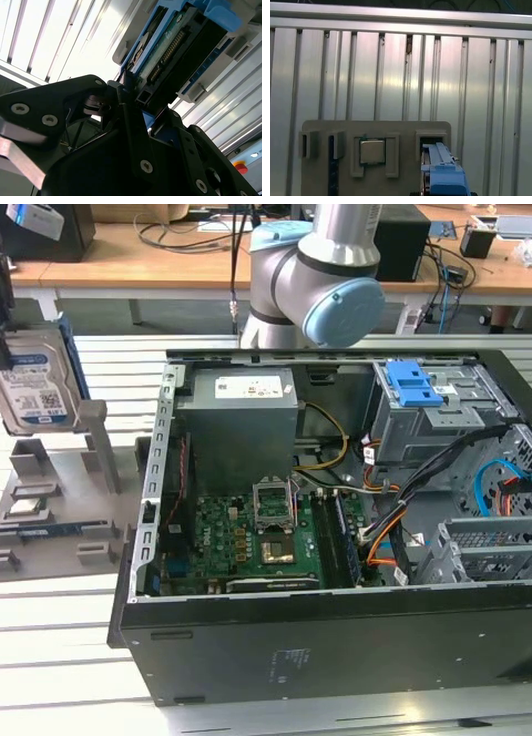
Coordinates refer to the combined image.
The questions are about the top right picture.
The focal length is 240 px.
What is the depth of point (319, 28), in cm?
34.4
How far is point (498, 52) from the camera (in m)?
0.341
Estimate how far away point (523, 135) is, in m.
0.337
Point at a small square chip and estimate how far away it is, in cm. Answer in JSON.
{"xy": [372, 151], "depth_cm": 32.1}
